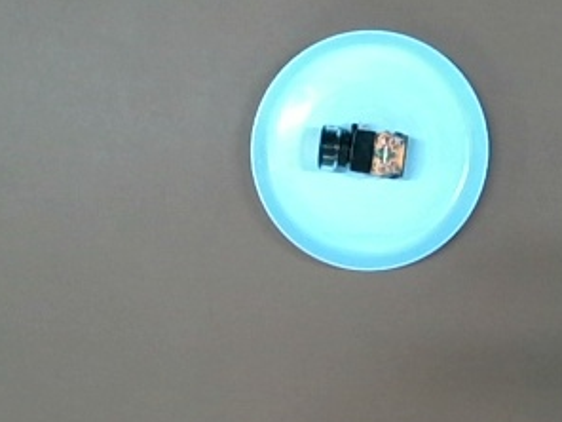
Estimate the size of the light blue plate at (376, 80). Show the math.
Actual size ≈ 18.5 cm
Opposite edges: (370, 31), (370, 270)
Size in the image = 270 - 31 = 239 px
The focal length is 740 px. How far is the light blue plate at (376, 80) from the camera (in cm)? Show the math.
Depth = focal length · actual size / size in the image = 740 · 18.5 / 239 = 57.3 cm
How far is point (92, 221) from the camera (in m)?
0.607
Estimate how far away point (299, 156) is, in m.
0.585
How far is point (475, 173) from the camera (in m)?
0.578
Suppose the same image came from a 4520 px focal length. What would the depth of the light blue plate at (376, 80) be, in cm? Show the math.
Depth = focal length · actual size / size in the image = 4520 · 18.5 / 239 = 349.9 cm
